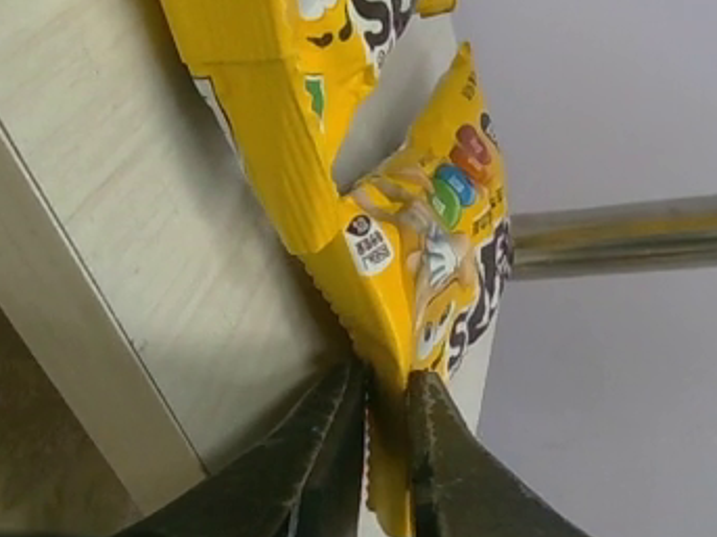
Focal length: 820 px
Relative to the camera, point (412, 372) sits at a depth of 14 centimetres.
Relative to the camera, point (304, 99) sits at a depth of 10 centimetres.
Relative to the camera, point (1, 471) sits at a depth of 17 centimetres.
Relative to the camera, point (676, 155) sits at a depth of 46 centimetres.
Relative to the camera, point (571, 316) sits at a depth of 46 centimetres.
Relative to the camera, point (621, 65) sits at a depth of 49 centimetres.
